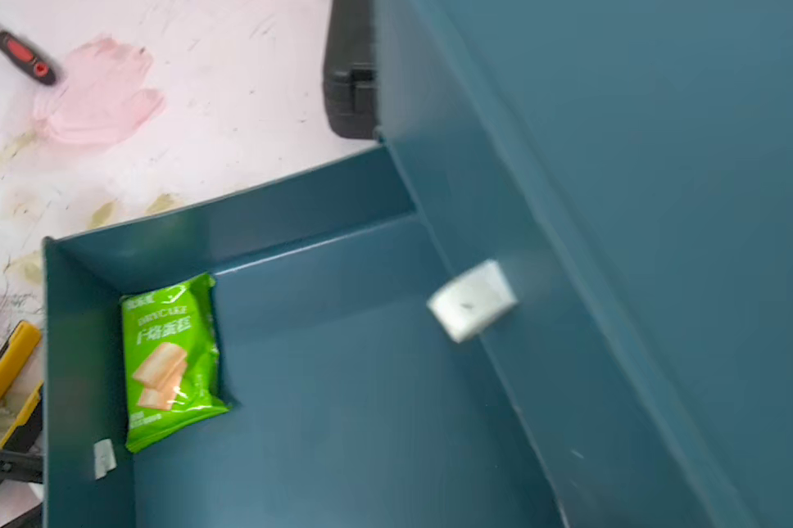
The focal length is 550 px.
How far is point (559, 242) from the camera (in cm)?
12.0
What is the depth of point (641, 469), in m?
0.12
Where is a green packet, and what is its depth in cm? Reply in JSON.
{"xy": [169, 322], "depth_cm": 27.9}
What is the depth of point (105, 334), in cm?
26.9
